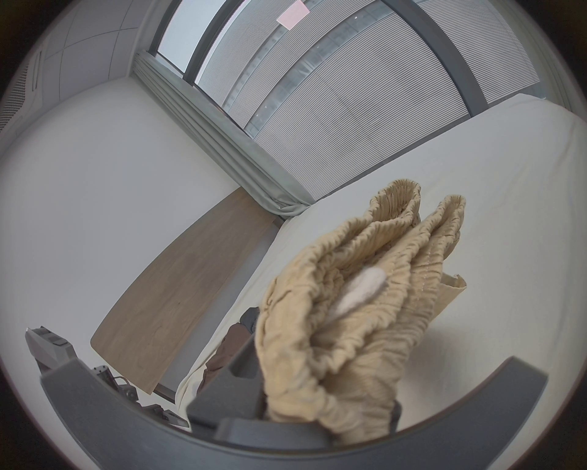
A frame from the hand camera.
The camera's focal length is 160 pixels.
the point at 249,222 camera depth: 114.0 cm
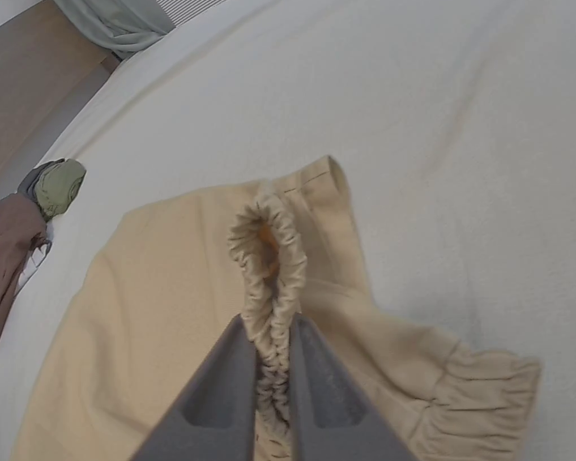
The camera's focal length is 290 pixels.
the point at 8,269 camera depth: 32.9 cm
